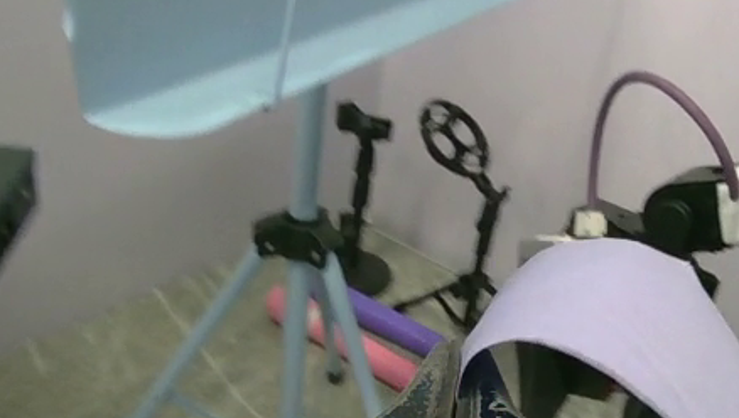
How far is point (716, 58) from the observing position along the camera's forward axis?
775 mm

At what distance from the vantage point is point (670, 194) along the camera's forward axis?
533 mm

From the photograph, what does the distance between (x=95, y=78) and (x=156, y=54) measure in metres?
0.029

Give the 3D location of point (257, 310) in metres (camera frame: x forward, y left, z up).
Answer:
(0.913, 0.132, -0.125)

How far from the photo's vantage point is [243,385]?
0.791 meters

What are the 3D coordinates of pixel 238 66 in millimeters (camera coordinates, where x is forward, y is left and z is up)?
(353, 57, 64)

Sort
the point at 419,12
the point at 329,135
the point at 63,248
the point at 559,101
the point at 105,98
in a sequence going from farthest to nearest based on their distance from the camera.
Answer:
the point at 329,135
the point at 559,101
the point at 63,248
the point at 419,12
the point at 105,98

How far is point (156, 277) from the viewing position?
0.930 m

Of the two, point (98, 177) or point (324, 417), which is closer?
point (324, 417)

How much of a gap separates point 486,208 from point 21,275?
19.24 inches

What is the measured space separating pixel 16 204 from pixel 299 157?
16.7 cm

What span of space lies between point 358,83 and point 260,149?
18.2 cm

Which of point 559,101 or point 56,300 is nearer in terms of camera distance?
point 56,300

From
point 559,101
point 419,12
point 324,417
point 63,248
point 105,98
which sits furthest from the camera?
point 559,101

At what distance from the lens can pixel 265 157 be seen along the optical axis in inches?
39.42

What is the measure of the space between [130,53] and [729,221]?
0.418 m

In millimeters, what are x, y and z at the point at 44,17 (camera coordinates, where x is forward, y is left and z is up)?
(738, 290, 172)

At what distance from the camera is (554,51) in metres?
0.908

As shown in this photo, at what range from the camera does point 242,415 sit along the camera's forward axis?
29.50 inches

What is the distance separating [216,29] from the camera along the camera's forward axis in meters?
0.339

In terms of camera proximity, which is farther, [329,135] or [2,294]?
[329,135]

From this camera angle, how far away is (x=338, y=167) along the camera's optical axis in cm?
112.3

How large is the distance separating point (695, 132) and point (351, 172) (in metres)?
0.527
